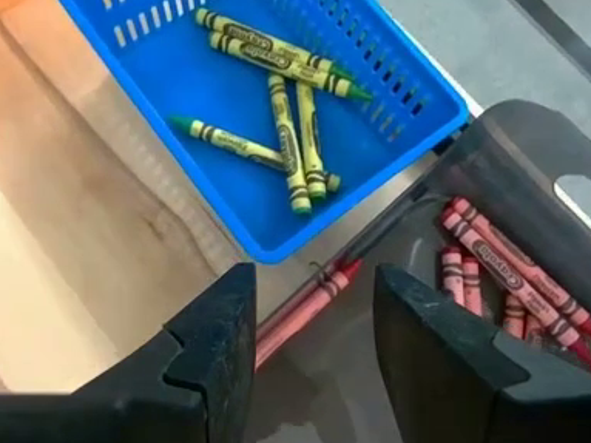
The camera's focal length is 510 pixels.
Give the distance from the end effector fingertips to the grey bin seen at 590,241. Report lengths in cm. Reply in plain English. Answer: The separation between the fingertips and the grey bin seen at 590,241 measures 16 centimetres.
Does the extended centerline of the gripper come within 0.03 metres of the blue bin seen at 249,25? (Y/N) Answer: N
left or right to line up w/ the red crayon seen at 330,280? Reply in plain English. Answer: Compared with the jaws, the red crayon seen at 330,280 is off to the right.
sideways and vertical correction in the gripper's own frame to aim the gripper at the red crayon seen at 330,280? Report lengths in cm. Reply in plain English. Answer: The sideways and vertical offset from the gripper's axis to the red crayon seen at 330,280 is 1 centimetre to the right and 6 centimetres down.
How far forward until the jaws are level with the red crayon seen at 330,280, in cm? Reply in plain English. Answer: The forward offset of the red crayon seen at 330,280 from the gripper's fingertips along the tool axis is 11 centimetres.
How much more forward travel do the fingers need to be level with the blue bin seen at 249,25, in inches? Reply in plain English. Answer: Only counting the approach direction, the blue bin seen at 249,25 is forward of the fingertip plane by 8 inches.
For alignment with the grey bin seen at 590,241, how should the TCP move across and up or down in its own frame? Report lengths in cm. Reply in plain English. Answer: In the tool frame, pointing the fingers straight at the grey bin seen at 590,241 calls for a shift of 12 centimetres right and 3 centimetres down.
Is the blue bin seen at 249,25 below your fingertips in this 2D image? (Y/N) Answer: N.
